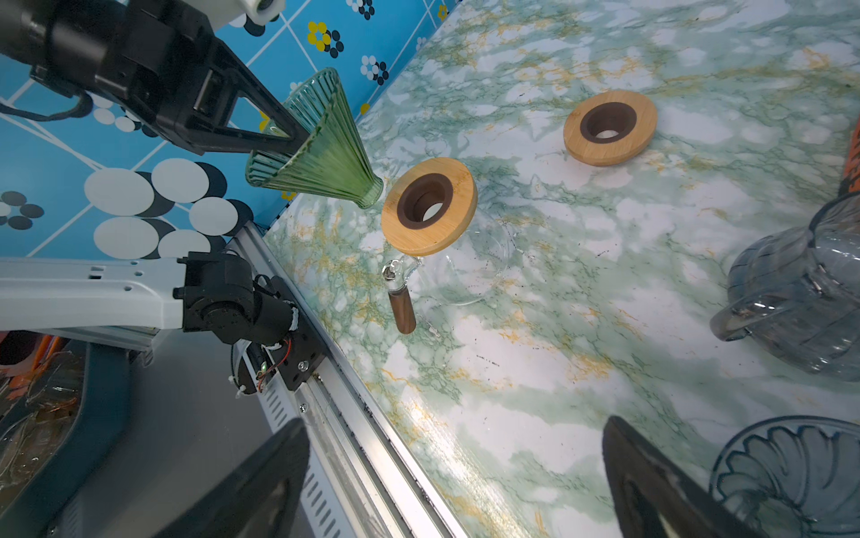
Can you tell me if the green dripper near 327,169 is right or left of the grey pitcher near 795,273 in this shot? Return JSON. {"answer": "left"}
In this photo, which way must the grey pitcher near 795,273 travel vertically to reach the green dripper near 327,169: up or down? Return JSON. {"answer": "up"}
